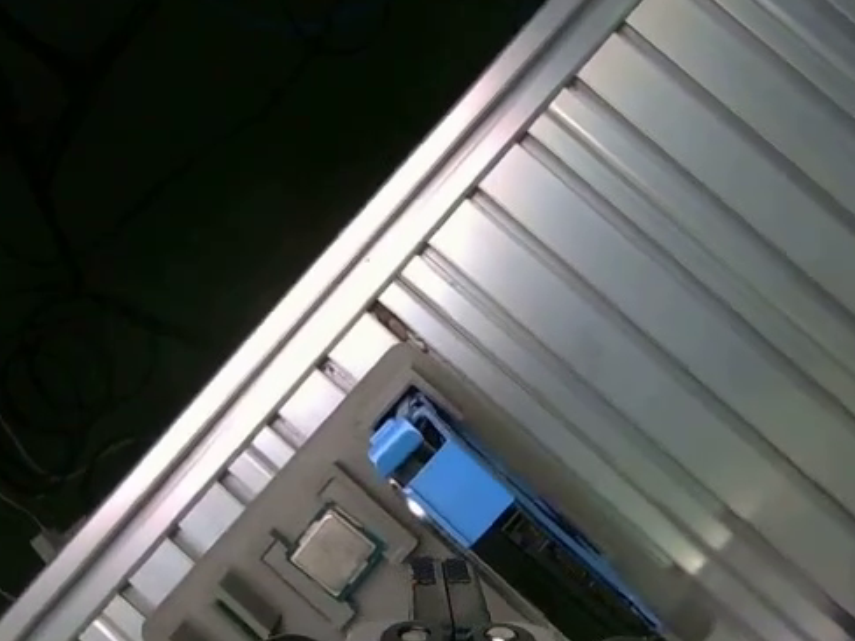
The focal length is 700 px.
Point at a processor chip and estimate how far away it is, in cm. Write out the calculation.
Position in the image: (333, 552)
Edge pixels: (307, 530), (361, 575)
Size in pixels = √((361 − 307)² + (575 − 530)²) = 70 px
True size ≈ 3.5 cm
Distance = focal length × true size / size in pixels = 700 × 3.5 / 70 = 35.0 cm
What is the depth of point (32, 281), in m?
1.226
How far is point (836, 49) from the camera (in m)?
0.366
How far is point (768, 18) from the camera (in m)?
0.368
